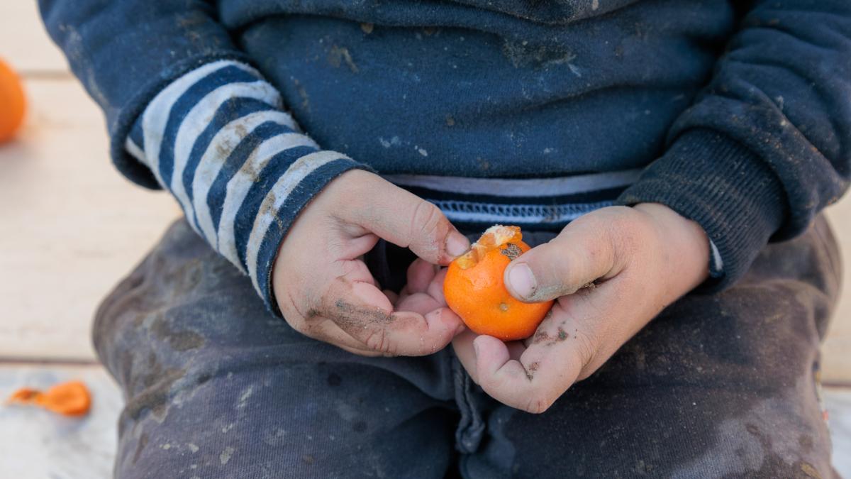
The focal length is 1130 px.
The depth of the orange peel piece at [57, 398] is 52.6 centimetres.
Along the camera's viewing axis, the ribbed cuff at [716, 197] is 42.2 centimetres out.
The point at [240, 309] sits 45.1 centimetres from the camera.
